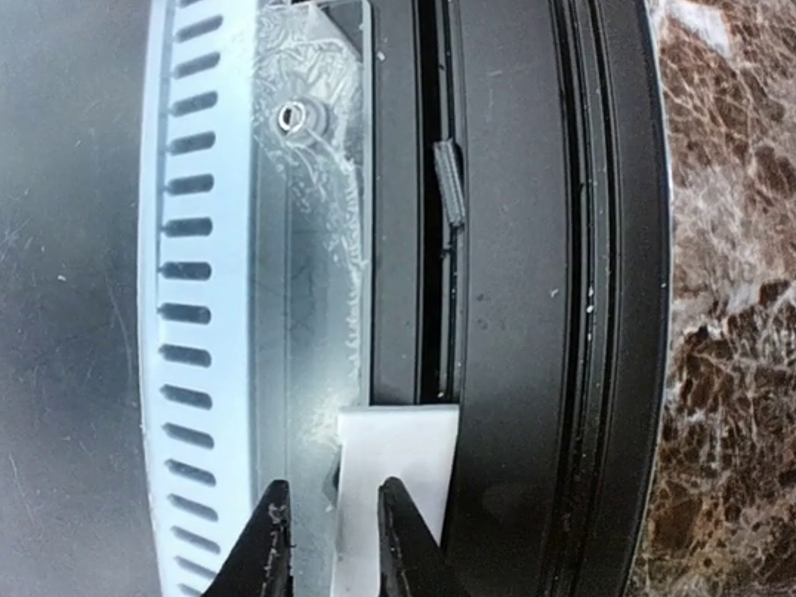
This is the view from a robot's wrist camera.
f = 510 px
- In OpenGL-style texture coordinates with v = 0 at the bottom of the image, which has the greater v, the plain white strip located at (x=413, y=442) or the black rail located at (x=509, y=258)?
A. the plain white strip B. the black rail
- B
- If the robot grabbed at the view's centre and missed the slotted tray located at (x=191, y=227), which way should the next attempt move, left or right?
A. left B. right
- A
